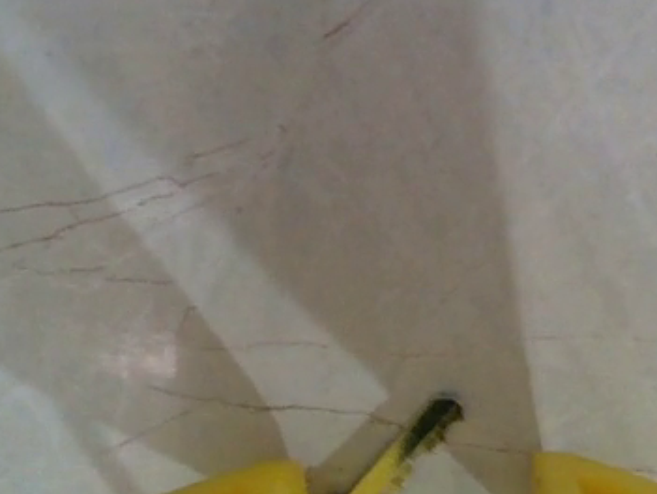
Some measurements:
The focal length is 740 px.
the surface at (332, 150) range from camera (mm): 79
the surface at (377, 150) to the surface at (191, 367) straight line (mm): 35
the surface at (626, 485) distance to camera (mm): 78
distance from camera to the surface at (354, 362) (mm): 88
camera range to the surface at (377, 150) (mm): 78
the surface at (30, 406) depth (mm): 96
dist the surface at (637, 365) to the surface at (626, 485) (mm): 14
